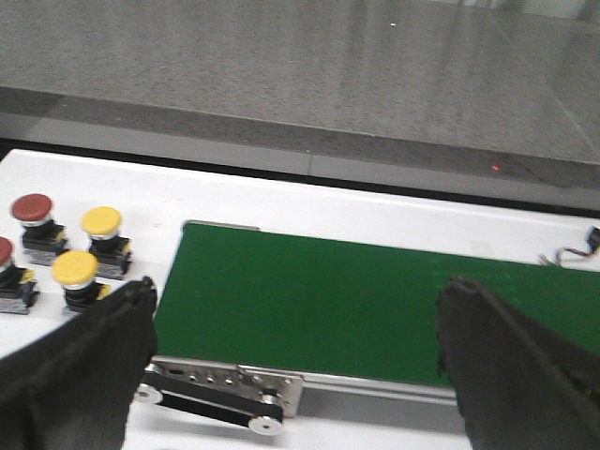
Query: depth from camera for the spot at pixel [112, 300]
(Unit: metres)
Result: The distance from the camera to the spot at pixel [112, 300] is 0.097 m.
Query: Compute the depth of the spot at pixel [562, 173] in camera coordinates. (Unit: metres)
Result: The z-distance from the camera to the spot at pixel [562, 173] is 0.613 m.
Query: Along the viewing direction, how far away is the spot at pixel [19, 56]? (Unit: metres)
Result: The range from the camera to the spot at pixel [19, 56] is 0.650 m.
Query: In this picture, how far from the camera is the spot at pixel [13, 277]? (Unit: metres)
Result: The estimated depth of the spot at pixel [13, 277] from the camera is 0.432 m.
Query: I'm trying to figure out if the spot at pixel [340, 159] or the spot at pixel [572, 338] is closer to the camera. Which?
Result: Of the two, the spot at pixel [340, 159] and the spot at pixel [572, 338], the one nearest the camera is the spot at pixel [572, 338].
Query: Please tell me the depth of the spot at pixel [366, 109] as seen from the camera. (Unit: metres)
Result: Judging by eye, the spot at pixel [366, 109] is 0.644 m from the camera.
